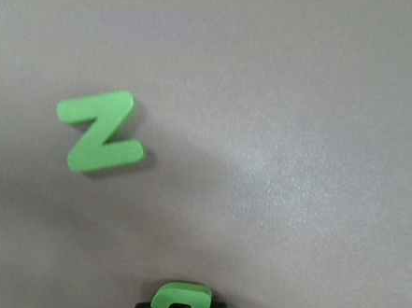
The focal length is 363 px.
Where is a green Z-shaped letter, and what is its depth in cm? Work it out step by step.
Pixel: (101, 134)
Endpoints: (94, 95), (108, 167)
Size in pixels = sqrt((108 - 94)^2 + (167 - 95)^2) = 73 px
Actual size ≈ 3.0 cm
Depth = focal length * actual size / size in pixels = 363 * 3.0 / 73 = 14.9 cm
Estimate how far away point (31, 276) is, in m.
0.155
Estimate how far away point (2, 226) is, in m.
0.153
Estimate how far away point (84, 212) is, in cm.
15.4
